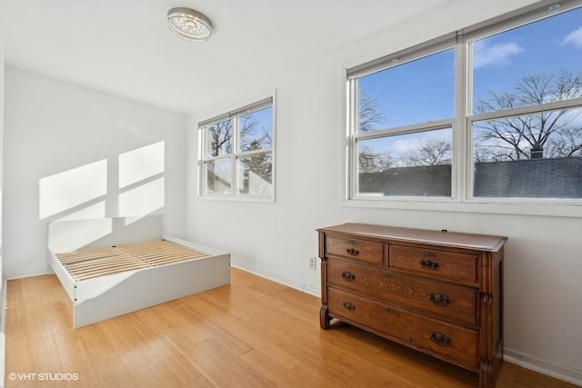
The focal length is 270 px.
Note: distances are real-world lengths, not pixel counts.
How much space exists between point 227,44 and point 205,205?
2.52 m

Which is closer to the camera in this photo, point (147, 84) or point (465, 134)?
point (465, 134)

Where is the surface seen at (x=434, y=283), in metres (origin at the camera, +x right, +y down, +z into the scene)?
(0.84, 0.53, 1.59)

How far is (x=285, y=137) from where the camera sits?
10.3 feet

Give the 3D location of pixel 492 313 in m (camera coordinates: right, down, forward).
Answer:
(1.05, 0.63, 1.43)

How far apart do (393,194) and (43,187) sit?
408 cm

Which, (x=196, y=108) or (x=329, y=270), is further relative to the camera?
(x=196, y=108)

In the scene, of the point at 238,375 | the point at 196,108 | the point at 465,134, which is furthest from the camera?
the point at 196,108

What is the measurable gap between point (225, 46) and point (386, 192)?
207 centimetres

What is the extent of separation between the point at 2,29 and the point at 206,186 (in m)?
2.79

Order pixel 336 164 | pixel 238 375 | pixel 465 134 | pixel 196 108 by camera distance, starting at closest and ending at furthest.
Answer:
pixel 238 375 → pixel 465 134 → pixel 336 164 → pixel 196 108

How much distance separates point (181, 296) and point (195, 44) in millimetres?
2456

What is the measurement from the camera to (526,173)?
1770 millimetres

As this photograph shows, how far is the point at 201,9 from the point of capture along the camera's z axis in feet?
6.91

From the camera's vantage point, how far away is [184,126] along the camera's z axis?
4.79 meters

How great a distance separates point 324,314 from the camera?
2.11m

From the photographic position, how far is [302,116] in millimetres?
2959

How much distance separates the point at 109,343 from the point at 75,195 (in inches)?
100

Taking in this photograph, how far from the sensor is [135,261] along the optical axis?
2.98 meters

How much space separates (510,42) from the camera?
1.83m

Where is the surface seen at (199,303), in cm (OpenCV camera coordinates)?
(-87, 103, 259)

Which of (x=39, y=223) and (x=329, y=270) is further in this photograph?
(x=39, y=223)

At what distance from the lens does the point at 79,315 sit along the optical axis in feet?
6.95
